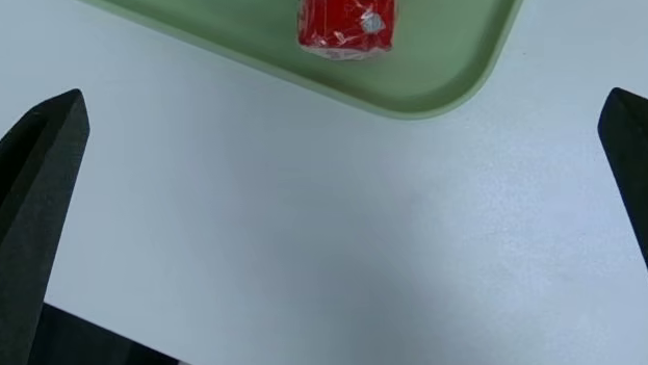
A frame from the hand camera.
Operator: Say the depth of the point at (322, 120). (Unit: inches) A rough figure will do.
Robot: 11 in
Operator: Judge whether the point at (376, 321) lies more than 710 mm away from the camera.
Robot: no
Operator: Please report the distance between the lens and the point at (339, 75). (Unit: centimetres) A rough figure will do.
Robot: 28 cm
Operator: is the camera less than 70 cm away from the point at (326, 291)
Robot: yes
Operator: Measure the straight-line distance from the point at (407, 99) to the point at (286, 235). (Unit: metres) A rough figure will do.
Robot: 0.08 m
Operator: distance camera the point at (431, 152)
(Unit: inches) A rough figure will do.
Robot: 11 in
